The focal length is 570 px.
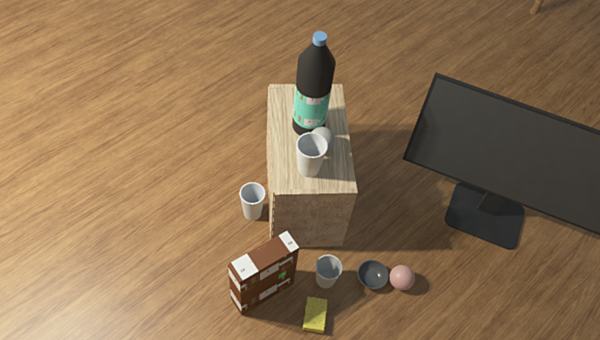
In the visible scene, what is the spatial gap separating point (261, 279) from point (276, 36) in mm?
1041

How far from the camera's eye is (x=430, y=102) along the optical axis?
144.7 centimetres

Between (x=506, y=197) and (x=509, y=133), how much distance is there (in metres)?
0.264

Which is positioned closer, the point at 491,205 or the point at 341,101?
the point at 341,101

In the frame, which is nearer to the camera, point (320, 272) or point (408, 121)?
point (320, 272)

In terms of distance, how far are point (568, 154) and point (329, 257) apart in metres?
0.653

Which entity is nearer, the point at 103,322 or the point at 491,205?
the point at 103,322

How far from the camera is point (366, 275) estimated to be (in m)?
1.577

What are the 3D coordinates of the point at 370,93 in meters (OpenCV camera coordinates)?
(0.243, -0.264, 1.964)

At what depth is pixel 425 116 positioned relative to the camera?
4.894ft

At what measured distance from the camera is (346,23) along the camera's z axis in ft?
7.069

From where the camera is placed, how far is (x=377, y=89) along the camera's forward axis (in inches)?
77.82

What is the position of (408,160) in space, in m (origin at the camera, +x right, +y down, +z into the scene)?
(0.319, -0.027, 1.660)

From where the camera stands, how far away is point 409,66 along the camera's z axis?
2.051m

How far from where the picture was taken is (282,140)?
1460 millimetres

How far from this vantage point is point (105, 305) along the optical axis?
148.3cm

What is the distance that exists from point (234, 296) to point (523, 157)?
0.827 meters
